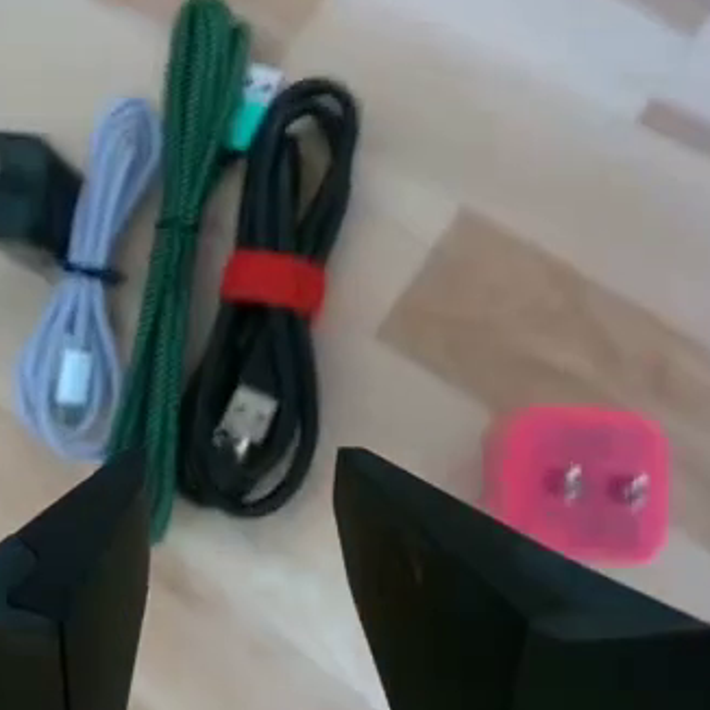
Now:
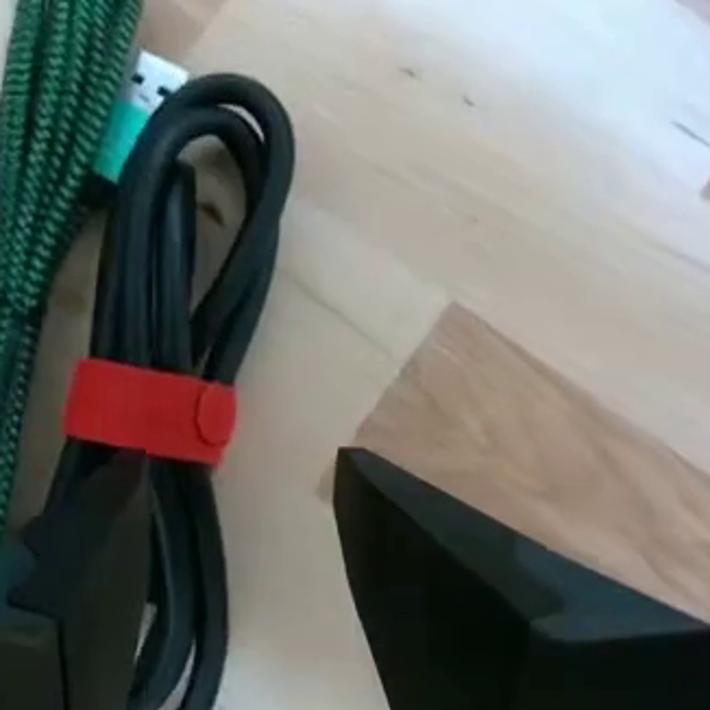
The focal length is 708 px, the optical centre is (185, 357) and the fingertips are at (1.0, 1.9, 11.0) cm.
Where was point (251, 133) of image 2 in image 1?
[332, 112]
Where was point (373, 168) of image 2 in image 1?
[412, 126]
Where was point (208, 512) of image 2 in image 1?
[305, 342]
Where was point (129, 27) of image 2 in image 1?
[243, 51]
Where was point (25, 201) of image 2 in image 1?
[184, 164]
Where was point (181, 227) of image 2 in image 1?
[289, 173]
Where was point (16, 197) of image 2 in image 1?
[179, 162]
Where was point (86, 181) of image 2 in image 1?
[219, 152]
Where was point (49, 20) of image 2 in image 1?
[192, 52]
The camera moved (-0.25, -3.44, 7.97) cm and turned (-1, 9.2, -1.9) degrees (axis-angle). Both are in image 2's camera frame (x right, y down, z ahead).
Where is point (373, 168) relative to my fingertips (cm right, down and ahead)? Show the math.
Match in image 1: (412, 126)
Lens distortion: small
Without the rotation = (412, 126) rotated by (1, -9.2, 1.9) degrees = (300, 127)
Parallax in x = 300 - 373 = -73 px
Pixels from centre = 300 - 185 = 115 px
Depth = (focal length * move right - pixels from centre * move ahead) / parallax = (708 * (-0.25) - 115 * 7.97) / (-73) = (-177 - 916.55) / (-73) = -1093.55 / (-73) = 15.0 cm
Right of the camera = (x - centre x) * depth / focal length = (373 - 185) * 15.0 / 708 = 4.0 cm
Down from the camera = (y - centre y) * depth / focal length = (168 - 357) * 15.0 / 708 = -4.0 cm
From the fingertips = (right, down, depth) - fingertips = (4.0, -4.0, 15.0) - (1.0, 1.9, 11.0) = (3.0, -5.9, 4.0) cm
Would closing now pinch that exact spot? no
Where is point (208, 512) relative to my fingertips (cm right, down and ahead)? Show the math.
Match in image 1: (305, 342)
Lens distortion: small
Without the rotation = (305, 342) rotated by (1, -9.2, 1.9) degrees = (191, 332)
Parallax in y = 332 - 512 = -180 px
Pixels from centre = 332 - 357 = -25 px
Depth = (focal length * move down - pixels from centre * move ahead) / parallax = (708 * (-3.44) - (-25) * 7.97) / (-180) = (-2435.52 - (-199.25)) / (-180) = -2236.27 / (-180) = 12.4 cm
Right of the camera = (x - centre x) * depth / focal length = (208 - 185) * 12.4 / 708 = 0.4 cm
Down from the camera = (y - centre y) * depth / focal length = (512 - 357) * 12.4 / 708 = 2.7 cm
From the fingertips = (right, down, depth) - fingertips = (0.4, 2.7, 12.4) - (1.0, 1.9, 11.0) = (-0.6, 0.8, 1.4) cm
Would closing now pinch that exact spot? maybe
